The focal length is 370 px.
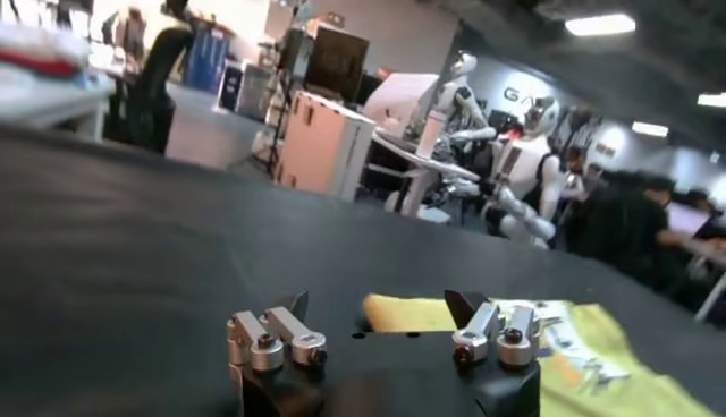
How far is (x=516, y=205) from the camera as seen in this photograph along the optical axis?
1.802 m

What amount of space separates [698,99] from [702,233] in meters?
3.540

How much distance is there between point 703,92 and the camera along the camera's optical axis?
528.8cm

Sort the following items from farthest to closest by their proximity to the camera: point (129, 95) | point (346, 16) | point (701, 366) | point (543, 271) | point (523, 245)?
point (346, 16)
point (129, 95)
point (523, 245)
point (543, 271)
point (701, 366)

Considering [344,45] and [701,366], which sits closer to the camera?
[701,366]

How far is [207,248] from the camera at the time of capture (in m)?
0.344

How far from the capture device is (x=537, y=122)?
206.1cm

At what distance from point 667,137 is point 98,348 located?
7231 mm

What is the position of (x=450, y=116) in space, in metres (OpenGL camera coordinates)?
(0.707, 0.757, -3.010)

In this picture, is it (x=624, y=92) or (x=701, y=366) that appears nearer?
(x=701, y=366)

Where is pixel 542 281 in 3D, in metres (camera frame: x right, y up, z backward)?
(0.281, -0.112, -0.580)

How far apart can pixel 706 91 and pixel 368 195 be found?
5281 millimetres

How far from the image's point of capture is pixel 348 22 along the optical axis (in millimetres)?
6770

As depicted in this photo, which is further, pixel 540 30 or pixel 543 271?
pixel 540 30

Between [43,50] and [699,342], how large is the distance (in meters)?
1.243

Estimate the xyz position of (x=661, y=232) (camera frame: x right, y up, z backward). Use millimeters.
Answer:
(2202, -171, -2720)

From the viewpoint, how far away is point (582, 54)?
19.714 feet

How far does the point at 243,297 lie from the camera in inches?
11.57

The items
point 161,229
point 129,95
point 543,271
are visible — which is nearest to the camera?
point 161,229

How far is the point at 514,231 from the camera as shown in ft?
6.819

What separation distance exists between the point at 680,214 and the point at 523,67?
4106mm

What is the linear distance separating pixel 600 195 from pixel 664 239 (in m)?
0.541

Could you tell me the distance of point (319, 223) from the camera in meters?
0.492
